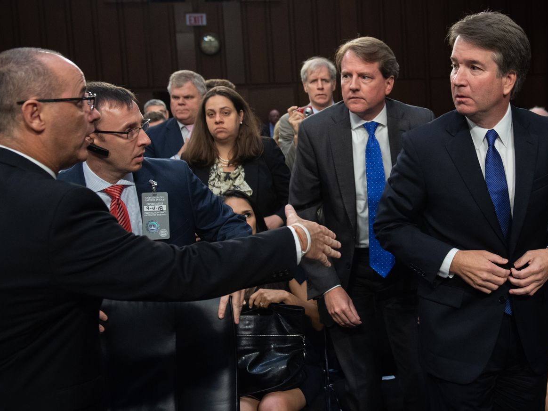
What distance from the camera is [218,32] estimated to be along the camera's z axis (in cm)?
904

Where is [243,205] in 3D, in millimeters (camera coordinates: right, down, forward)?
(-154, 0, 2973)

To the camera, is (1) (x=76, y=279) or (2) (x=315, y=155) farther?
(2) (x=315, y=155)

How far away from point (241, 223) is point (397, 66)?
0.99 meters

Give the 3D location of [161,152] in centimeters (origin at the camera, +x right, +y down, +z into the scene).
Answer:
(-80, -38, 418)

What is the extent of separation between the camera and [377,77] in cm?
242

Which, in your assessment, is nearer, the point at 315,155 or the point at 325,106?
the point at 315,155

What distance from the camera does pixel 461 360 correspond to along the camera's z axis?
171cm

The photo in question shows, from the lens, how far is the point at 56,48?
28.7 ft

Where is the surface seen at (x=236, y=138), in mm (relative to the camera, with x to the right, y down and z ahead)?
(-218, -392, 3406)

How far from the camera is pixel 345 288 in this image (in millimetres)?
2353

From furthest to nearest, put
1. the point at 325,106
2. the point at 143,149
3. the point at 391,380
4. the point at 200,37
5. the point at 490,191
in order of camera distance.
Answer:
the point at 200,37 → the point at 325,106 → the point at 391,380 → the point at 143,149 → the point at 490,191

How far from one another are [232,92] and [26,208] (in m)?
2.33

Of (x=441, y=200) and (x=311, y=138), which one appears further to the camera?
(x=311, y=138)

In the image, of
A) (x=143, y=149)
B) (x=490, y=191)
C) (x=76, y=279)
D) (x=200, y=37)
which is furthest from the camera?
(x=200, y=37)

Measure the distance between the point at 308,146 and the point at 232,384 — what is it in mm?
1128

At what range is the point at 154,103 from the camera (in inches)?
250

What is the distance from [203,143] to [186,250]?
2.04 m

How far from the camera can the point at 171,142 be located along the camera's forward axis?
4273 millimetres

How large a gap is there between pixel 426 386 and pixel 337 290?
51 cm

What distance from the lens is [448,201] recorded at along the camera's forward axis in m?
1.73

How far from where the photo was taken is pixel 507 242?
1724mm

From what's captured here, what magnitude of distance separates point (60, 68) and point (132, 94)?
3.02 feet
